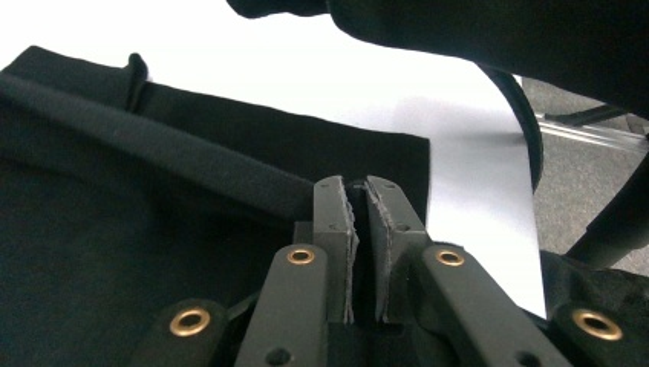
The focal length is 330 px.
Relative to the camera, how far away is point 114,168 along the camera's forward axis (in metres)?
0.194

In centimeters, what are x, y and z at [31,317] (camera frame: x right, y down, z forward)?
(-14.0, 6.4, 15.7)

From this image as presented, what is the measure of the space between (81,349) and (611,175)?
4.711 feet

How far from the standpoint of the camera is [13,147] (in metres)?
0.200

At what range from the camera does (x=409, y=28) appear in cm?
15.8

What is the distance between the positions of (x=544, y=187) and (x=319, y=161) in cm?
109.5

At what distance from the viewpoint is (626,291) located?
0.286 m

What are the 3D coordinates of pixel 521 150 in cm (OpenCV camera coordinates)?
(13.9, -2.3, 23.4)

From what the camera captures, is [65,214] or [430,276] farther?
[65,214]

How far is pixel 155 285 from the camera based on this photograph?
0.168 meters

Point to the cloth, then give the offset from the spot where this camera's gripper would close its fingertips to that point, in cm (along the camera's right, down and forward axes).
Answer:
[153, 230], offset (-10.4, 1.8, 7.0)

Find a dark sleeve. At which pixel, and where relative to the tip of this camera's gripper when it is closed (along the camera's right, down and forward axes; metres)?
(498, 29), offset (0.069, -0.077, 0.035)

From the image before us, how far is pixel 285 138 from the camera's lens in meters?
0.227

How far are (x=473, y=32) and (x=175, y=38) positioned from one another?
9.80 inches

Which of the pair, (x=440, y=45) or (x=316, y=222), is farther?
(x=440, y=45)

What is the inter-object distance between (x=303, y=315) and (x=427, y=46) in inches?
5.98

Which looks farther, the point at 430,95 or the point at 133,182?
the point at 430,95

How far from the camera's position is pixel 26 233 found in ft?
0.590

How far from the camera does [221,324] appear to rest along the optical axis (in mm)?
56
